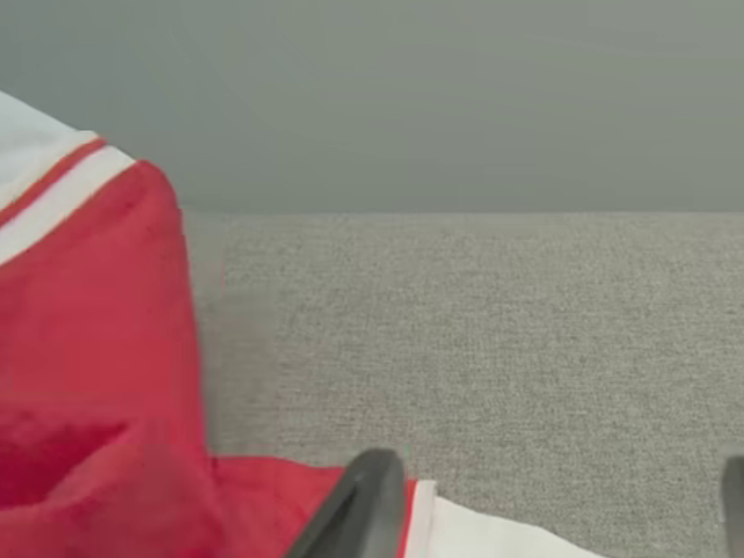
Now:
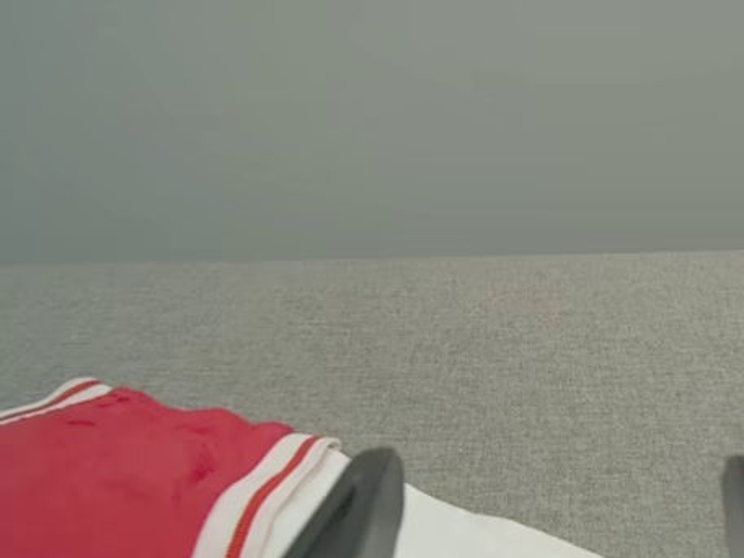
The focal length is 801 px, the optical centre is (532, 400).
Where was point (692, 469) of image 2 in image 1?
[593, 440]
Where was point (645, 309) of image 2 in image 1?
[554, 269]
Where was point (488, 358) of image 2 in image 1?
[379, 320]
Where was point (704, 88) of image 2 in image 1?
[629, 44]
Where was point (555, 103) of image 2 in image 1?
[473, 56]
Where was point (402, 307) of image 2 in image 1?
[289, 265]
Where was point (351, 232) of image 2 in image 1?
[258, 190]
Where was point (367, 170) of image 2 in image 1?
[274, 123]
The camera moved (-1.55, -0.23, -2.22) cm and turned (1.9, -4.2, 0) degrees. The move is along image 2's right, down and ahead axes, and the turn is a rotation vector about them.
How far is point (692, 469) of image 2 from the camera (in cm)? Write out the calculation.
Same point in image 1: (593, 440)
Lens distortion: small
Without the rotation = (593, 440) rotated by (-1.9, 4.2, 0) degrees = (653, 467)
Parallax in x = 653 - 692 = -39 px
Pixels from centre = 653 - 532 = 121 px
Depth = (focal length × move right - pixels from centre × move ahead) / parallax = (801 × (-1.55) - 121 × (-2.22)) / (-39) = (-1241.55 - (-268.62)) / (-39) = -972.93 / (-39) = 24.9 cm
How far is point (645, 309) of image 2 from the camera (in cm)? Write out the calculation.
Same point in image 1: (554, 269)
Lens distortion: small
Without the rotation = (554, 269) rotated by (-1.9, 4.2, 0) degrees = (613, 296)
Parallax in x = 613 - 645 = -32 px
Pixels from centre = 613 - 532 = 81 px
Depth = (focal length × move right - pixels from centre × move ahead) / parallax = (801 × (-1.55) - 81 × (-2.22)) / (-32) = (-1241.55 - (-179.82)) / (-32) = -1061.73 / (-32) = 33.2 cm
